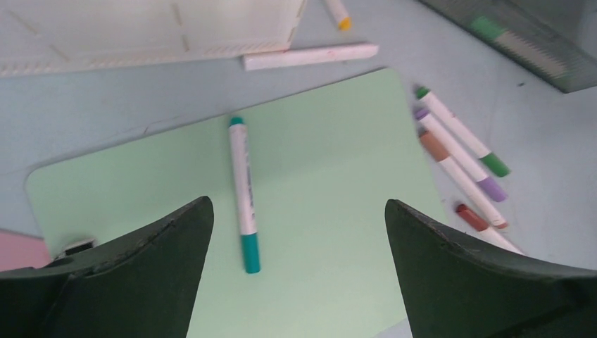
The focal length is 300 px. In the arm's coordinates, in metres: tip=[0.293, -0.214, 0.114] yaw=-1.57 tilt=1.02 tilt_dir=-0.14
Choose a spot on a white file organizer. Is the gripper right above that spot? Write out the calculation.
White file organizer: at (63, 35)
Where the gripper would land: (269, 206)
Gap right in the picture ≈ -0.133 m
Gap up in the picture ≈ 0.103 m
Picture right, in the arm's axes = (cos(yaw), sin(yaw)) = (cos(-1.57), sin(-1.57)) = (0.001, -1.000)
Picture up, in the arm's axes = (-sin(yaw), cos(yaw)) = (1.000, 0.001)
Move = gap right × picture right + gap up × picture up = -0.133 × (0.001, -1.000) + 0.103 × (1.000, 0.001) = (0.103, 0.133) m
Target = tip + move = (0.293, -0.214) + (0.103, 0.133) = (0.396, -0.081) m
Distance to move = √(0.103² + 0.133²) = 0.168 m
Lined up (within 0.02 m)? 0.168 ≥ 0.02, so no
